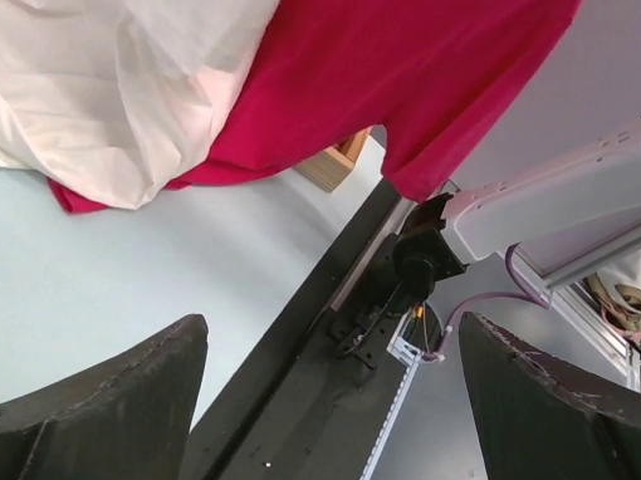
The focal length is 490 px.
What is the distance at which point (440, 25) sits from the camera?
1.488 ft

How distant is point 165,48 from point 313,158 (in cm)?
26.8

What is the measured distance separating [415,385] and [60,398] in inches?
20.57

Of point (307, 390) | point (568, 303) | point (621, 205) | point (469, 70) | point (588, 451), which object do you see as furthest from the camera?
point (568, 303)

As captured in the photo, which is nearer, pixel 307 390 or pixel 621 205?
pixel 621 205

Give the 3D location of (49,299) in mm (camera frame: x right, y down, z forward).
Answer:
(-224, 50, 410)

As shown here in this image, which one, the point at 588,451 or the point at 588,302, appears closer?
the point at 588,451

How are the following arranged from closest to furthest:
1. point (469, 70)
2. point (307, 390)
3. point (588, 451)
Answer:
point (588, 451)
point (469, 70)
point (307, 390)

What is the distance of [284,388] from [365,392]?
9.6 cm

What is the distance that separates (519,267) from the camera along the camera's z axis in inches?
31.77

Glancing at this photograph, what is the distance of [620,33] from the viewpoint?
604mm

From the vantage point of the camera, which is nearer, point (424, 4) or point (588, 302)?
point (424, 4)

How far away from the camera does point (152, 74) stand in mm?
425

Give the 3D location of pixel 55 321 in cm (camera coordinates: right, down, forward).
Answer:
(-21.6, 6.7, 40.4)

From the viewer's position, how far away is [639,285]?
83.8 centimetres

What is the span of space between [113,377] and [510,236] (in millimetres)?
418

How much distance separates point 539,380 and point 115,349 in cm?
39.7

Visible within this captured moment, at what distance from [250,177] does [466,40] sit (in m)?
0.278

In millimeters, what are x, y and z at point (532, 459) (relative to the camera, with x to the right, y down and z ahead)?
(41, 43, 92)

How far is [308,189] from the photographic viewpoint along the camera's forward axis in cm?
64.0

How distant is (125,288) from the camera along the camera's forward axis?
44.8 centimetres

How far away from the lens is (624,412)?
0.232 feet

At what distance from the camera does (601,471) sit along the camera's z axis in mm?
67
